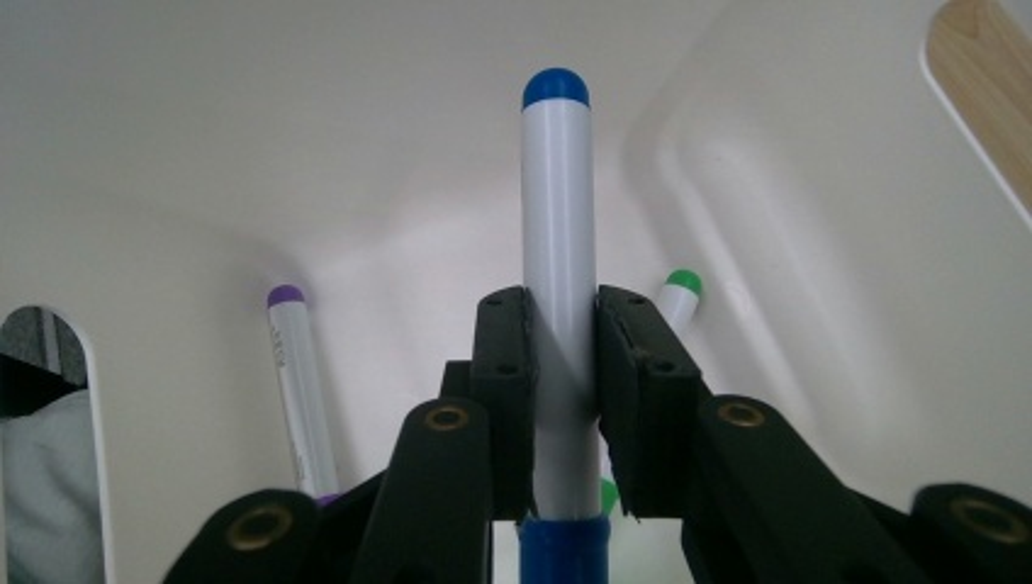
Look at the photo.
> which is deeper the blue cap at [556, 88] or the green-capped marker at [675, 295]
green-capped marker
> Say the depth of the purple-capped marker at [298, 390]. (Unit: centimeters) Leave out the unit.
20.9
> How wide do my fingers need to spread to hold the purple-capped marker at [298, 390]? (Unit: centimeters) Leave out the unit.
1.5
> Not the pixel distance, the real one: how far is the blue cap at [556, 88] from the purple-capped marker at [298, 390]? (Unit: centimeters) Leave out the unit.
16.5
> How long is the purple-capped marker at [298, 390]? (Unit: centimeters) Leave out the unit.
8.6
